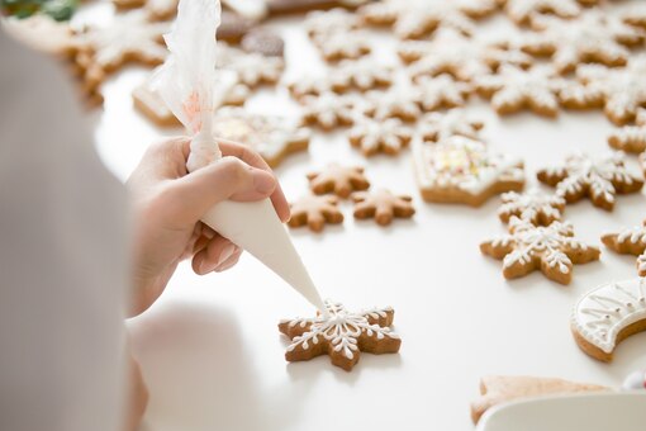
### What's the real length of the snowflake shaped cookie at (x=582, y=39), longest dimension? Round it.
Somewhere around 9 cm.

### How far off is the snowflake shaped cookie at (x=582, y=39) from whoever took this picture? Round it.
About 99 cm.

